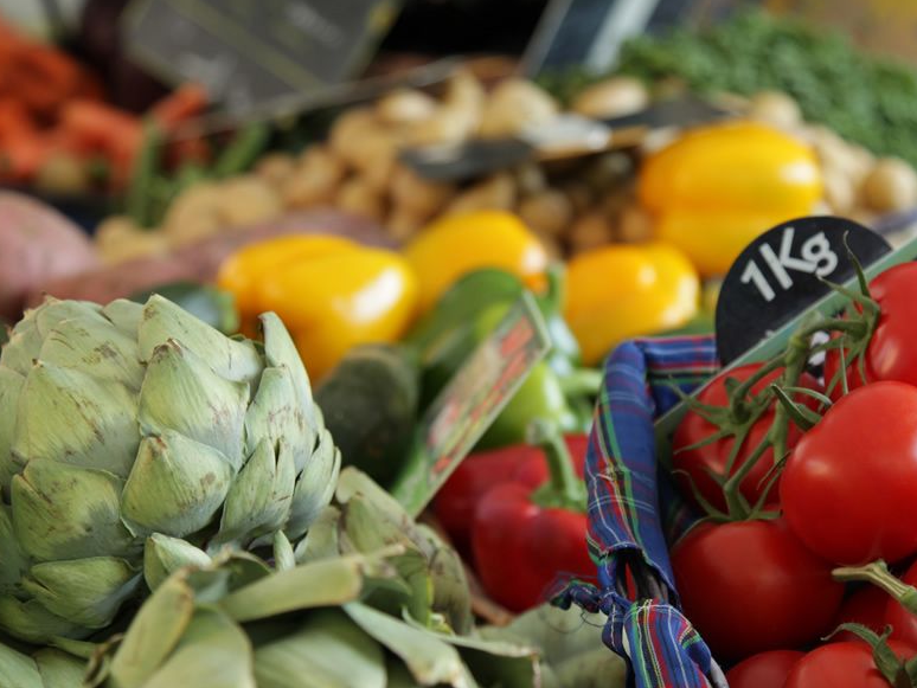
- Need the farther of the sweet potato at (204,257) and the point at (344,69) from the camera.
- the point at (344,69)
- What distance is the point at (89,76) from the camera at (meters)?
- around 1.594m
- Determine whether the artichoke at (133,458) is positioned at a distance of less than 0.33m from the camera. (yes/no)
- no
- please estimate depth for the point at (63,465)
(in meters)
- around 0.672m
- How much distance separates the camera from the point at (322,287) (meters)?
- around 0.986m
- Distance from the sweet potato at (204,257) to the artichoke at (133,458) (meters)?
- around 0.434m
- The point at (322,287) from the point at (344,69), distance (meters)?
- around 0.384m
